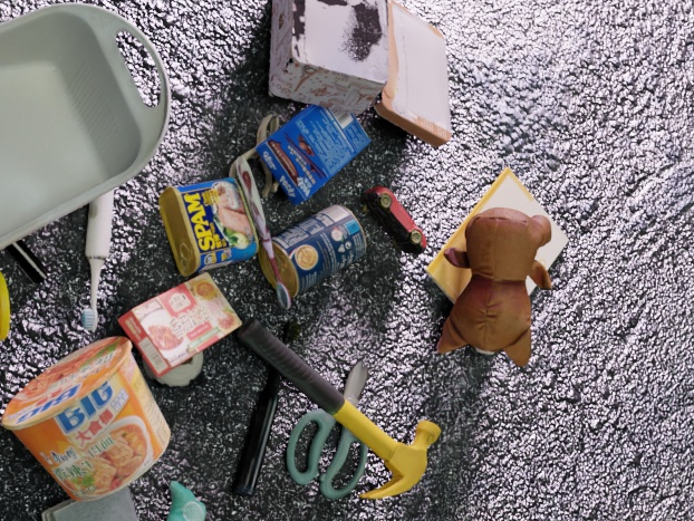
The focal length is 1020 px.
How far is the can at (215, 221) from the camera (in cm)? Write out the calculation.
Edge pixels: (196, 183), (220, 266)
Real span: about 9.9 cm
Span in the image = sqrt((220 - 196)^2 + (266 - 183)^2) = 86 px
Distance = focal length * real span / span in the image = 1020 * 9.9 / 86 = 117.4 cm
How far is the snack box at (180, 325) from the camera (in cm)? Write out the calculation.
Edge pixels: (137, 348), (222, 293)
Real span: about 11.1 cm
Span in the image = sqrt((222 - 137)^2 + (348 - 293)^2) = 101 px
Distance = focal length * real span / span in the image = 1020 * 11.1 / 101 = 112.1 cm
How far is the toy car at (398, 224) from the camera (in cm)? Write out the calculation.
Edge pixels: (370, 187), (419, 253)
Real span: about 10.5 cm
Span in the image = sqrt((419 - 370)^2 + (253 - 187)^2) = 82 px
Distance = focal length * real span / span in the image = 1020 * 10.5 / 82 = 130.6 cm
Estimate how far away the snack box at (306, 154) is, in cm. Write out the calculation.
Edge pixels: (274, 179), (352, 117)
Real span: about 12.2 cm
Span in the image = sqrt((352 - 274)^2 + (179 - 117)^2) = 100 px
Distance = focal length * real span / span in the image = 1020 * 12.2 / 100 = 124.4 cm
